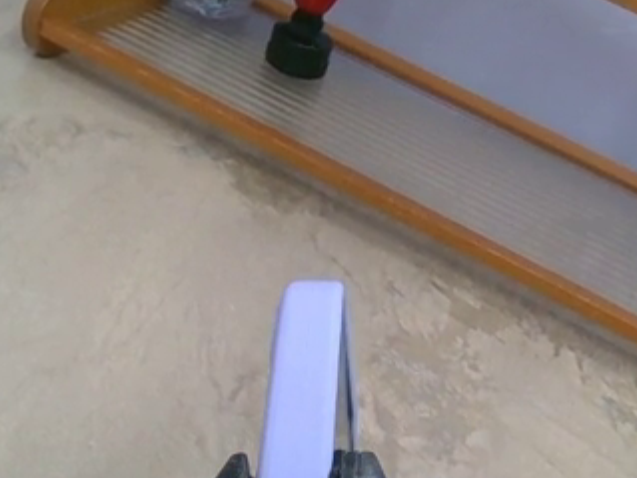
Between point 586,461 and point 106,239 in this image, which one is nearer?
point 586,461

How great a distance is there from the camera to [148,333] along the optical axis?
0.366m

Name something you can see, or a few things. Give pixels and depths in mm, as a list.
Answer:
- phone (310,365): 147 mm

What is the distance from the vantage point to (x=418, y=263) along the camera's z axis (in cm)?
46.3

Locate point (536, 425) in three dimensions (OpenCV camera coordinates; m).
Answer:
(0.100, 0.085, 0.385)

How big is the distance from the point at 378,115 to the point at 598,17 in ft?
0.614

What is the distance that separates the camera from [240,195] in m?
0.468

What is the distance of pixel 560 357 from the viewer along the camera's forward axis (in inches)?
16.98

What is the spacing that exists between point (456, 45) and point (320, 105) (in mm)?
155

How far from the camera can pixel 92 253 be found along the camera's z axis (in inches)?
15.65

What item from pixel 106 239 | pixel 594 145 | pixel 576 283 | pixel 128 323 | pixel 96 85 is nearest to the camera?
pixel 128 323

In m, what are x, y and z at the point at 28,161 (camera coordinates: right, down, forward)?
(-0.144, -0.038, 0.441)

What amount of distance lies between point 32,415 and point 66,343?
0.132 ft

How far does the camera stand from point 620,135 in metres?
0.662

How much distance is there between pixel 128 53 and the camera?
1.691 ft

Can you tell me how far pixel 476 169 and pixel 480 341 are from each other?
0.157 m

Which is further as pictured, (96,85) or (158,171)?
(96,85)

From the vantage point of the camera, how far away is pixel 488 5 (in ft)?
2.074
